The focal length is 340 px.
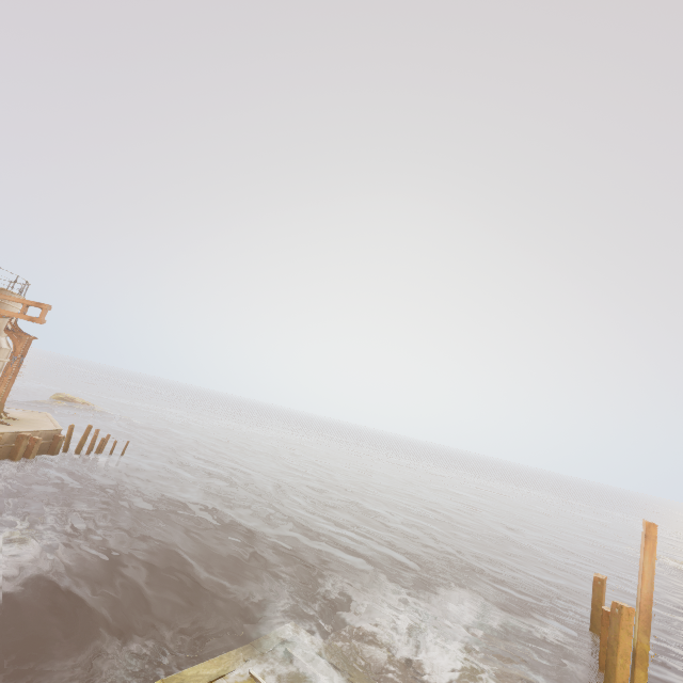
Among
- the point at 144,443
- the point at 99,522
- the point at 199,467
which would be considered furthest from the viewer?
the point at 144,443

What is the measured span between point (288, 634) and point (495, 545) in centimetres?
2434

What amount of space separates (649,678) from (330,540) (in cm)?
1447

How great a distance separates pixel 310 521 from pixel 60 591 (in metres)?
14.8

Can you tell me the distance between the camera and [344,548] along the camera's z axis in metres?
19.4

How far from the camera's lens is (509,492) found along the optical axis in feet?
246

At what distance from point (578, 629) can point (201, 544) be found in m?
18.3

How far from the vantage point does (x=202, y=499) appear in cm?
2180

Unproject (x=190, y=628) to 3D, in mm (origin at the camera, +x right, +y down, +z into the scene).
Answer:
(-4491, 8522, 10156)

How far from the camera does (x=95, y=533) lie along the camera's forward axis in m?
14.4

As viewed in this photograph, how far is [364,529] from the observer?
2366cm

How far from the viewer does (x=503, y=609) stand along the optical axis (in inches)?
644

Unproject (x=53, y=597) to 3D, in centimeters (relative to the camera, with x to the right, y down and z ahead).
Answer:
(-826, 734, 980)

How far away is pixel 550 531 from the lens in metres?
39.6

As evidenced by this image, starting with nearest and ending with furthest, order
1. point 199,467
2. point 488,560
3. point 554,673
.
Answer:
point 554,673 → point 488,560 → point 199,467

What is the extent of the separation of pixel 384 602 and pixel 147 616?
9.12m

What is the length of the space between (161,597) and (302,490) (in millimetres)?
20403

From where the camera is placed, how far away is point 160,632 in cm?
970

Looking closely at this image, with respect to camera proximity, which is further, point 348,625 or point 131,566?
point 131,566

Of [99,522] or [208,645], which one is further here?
[99,522]

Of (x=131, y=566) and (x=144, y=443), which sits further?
(x=144, y=443)

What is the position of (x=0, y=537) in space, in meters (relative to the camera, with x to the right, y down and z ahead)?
(-11.86, 6.81, 11.88)

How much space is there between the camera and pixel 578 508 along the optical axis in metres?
76.4
